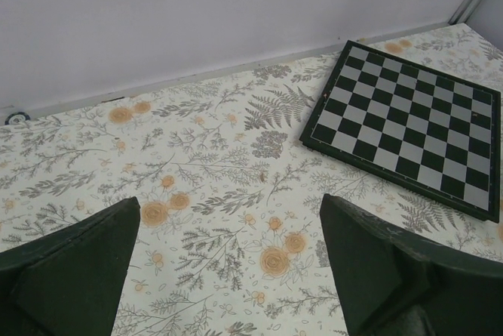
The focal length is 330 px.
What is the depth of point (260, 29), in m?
0.630
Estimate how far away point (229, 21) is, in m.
0.589
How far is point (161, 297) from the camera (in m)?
0.404
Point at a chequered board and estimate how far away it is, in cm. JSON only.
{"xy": [404, 121], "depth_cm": 57.5}
